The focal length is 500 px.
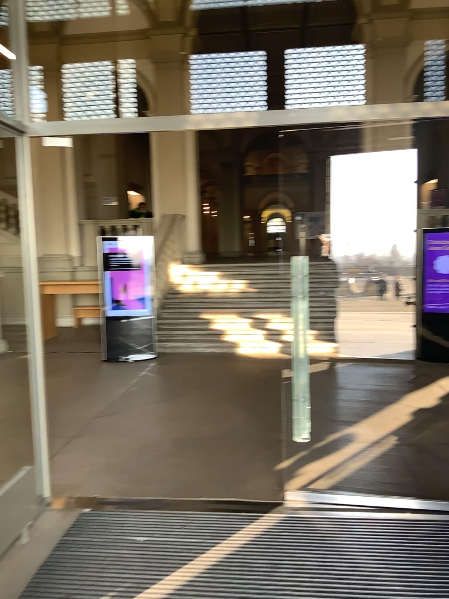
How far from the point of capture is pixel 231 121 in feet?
9.66

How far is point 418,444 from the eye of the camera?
3875 mm

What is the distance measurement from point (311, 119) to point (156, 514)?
2451 mm

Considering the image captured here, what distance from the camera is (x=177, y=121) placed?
299cm

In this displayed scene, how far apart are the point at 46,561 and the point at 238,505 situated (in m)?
1.12

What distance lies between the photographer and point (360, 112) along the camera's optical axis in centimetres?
274

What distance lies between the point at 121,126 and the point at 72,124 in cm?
29

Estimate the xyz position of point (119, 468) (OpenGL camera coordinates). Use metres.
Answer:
(-0.75, -1.27, -3.60)

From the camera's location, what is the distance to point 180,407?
196 inches

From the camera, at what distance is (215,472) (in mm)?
3488

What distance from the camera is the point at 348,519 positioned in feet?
9.37

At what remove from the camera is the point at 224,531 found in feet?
9.10

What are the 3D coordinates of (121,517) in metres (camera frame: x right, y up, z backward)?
(-0.60, -1.33, -2.94)

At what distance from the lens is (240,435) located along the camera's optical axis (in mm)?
4199

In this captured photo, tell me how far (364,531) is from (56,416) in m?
3.03

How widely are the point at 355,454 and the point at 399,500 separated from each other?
0.73 meters

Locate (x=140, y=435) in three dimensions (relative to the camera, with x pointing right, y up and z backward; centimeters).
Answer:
(-71, -121, -422)
